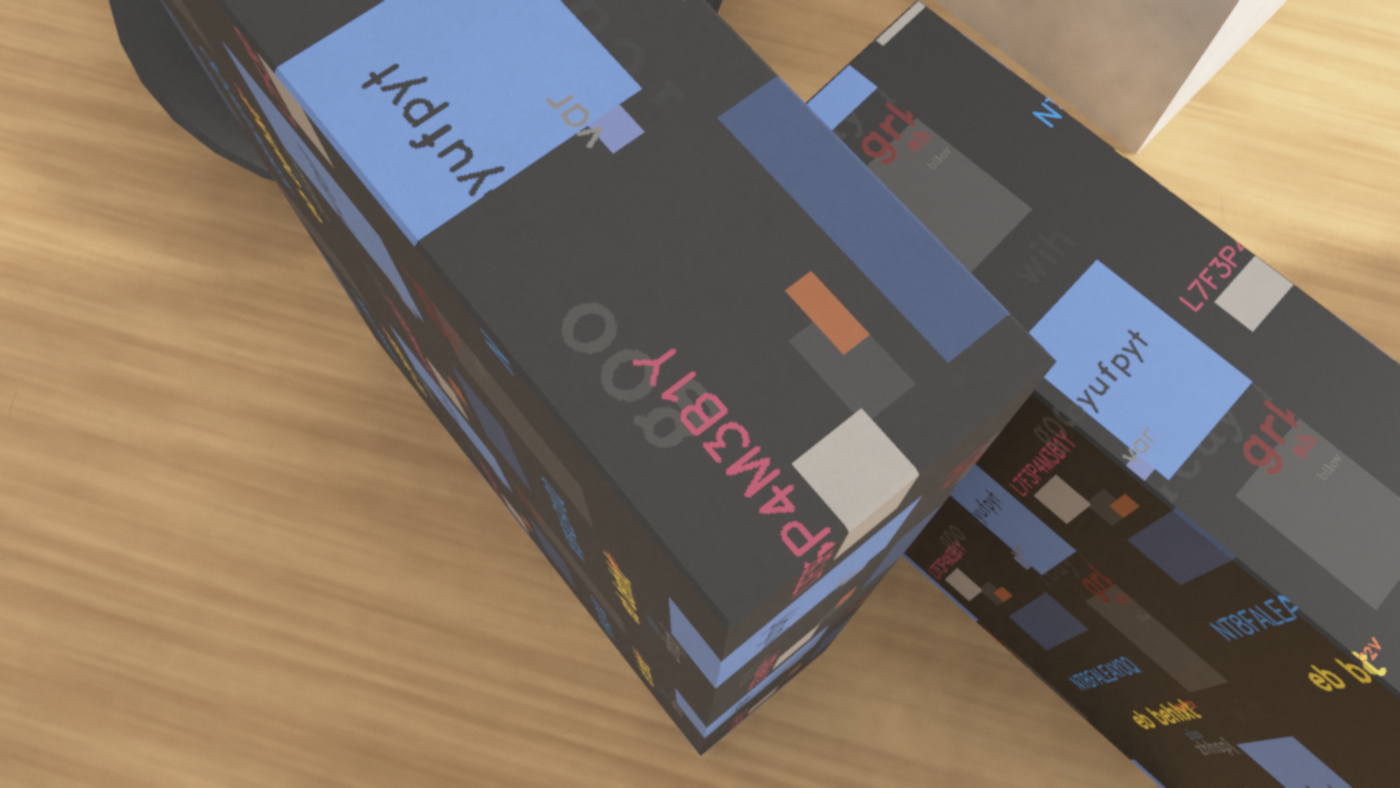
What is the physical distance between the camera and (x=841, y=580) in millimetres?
202

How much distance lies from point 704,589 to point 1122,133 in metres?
0.396

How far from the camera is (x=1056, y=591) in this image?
340 millimetres

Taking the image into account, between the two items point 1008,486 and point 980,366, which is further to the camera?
point 1008,486

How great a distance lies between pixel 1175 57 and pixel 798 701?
265mm

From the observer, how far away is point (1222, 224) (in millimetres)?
471

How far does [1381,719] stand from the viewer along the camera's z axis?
25.5 cm

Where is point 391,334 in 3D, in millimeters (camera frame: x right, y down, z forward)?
(-88, -17, 339)

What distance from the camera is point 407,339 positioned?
294 millimetres

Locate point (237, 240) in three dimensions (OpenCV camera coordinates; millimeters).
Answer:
(-179, -60, 464)

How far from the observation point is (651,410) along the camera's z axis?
5.94 inches

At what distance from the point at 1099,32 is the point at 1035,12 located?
2.9 cm

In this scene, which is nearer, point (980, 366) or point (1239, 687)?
point (980, 366)

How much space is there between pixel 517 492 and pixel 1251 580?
0.177m

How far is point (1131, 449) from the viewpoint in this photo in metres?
0.260

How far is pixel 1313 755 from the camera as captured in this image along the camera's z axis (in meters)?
0.293

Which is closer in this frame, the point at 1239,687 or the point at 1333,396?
the point at 1333,396

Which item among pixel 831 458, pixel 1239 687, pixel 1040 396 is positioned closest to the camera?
pixel 831 458

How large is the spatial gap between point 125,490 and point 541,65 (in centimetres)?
33.0

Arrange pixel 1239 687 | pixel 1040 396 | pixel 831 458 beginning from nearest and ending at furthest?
pixel 831 458, pixel 1040 396, pixel 1239 687

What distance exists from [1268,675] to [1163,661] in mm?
41

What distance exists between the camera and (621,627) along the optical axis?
31.1 centimetres

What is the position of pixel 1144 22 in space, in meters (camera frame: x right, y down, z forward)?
(0.159, -0.133, 0.428)
